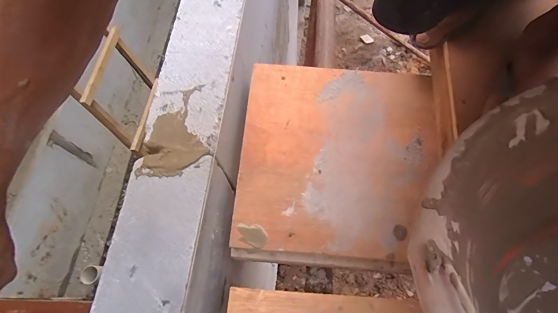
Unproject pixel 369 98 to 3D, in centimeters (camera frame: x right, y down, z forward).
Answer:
(14.4, -9.3, 51.3)

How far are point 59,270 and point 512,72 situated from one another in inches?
93.43

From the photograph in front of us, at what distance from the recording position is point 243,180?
1.508 feet

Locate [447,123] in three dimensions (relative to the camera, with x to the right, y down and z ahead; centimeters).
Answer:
(24.6, -4.8, 47.2)

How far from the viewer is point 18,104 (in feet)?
0.766

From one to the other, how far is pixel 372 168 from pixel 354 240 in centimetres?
10.8

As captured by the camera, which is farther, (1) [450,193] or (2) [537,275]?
(2) [537,275]

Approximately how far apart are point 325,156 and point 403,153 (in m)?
0.116

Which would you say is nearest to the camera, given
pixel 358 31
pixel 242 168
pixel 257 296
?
pixel 257 296

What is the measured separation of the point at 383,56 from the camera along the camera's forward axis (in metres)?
2.423

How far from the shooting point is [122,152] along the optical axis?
2343 mm

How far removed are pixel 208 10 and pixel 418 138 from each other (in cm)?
37.3

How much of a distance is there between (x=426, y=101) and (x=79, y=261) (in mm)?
2243

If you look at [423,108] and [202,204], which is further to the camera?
[423,108]

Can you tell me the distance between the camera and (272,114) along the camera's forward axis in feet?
1.644

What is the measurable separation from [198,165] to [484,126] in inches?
11.95

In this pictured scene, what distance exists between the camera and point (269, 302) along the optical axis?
1.353 ft

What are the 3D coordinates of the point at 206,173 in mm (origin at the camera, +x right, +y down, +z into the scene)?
(-89, 21, 399)

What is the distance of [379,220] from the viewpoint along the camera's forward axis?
43.9 cm

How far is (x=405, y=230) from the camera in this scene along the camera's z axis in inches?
16.95

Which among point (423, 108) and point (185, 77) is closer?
point (185, 77)

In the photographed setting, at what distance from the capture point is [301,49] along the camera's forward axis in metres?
2.641

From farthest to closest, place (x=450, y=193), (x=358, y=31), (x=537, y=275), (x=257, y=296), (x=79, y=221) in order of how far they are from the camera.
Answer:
1. (x=358, y=31)
2. (x=79, y=221)
3. (x=257, y=296)
4. (x=537, y=275)
5. (x=450, y=193)
